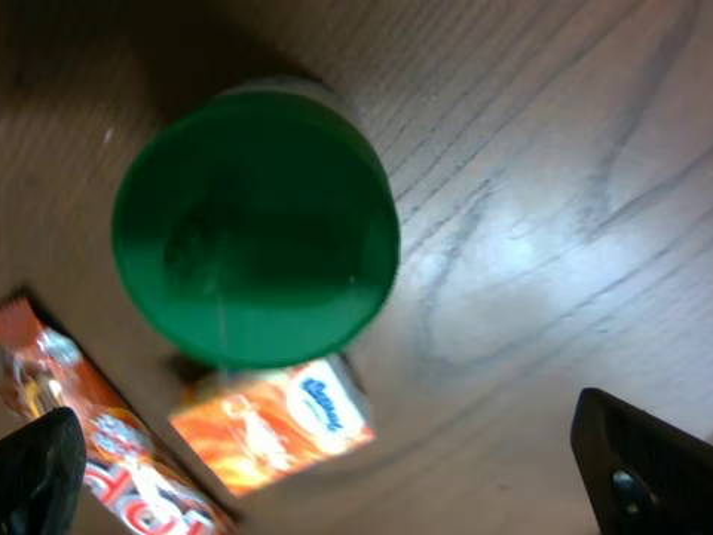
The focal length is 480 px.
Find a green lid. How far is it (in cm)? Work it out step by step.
Location: (254, 229)
Endpoints: (119, 267), (389, 195)
Size in pixels = sqrt((389 - 119)**2 + (267 - 195)**2) = 279 px
Actual size ~ 6.4 cm
Depth = focal length * actual size / size in pixels = 480 * 6.4 / 279 = 11.0 cm
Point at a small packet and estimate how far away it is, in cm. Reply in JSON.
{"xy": [23, 358], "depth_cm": 20.9}
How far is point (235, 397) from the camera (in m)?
0.20
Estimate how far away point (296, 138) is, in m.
0.10
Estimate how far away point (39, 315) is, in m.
0.21
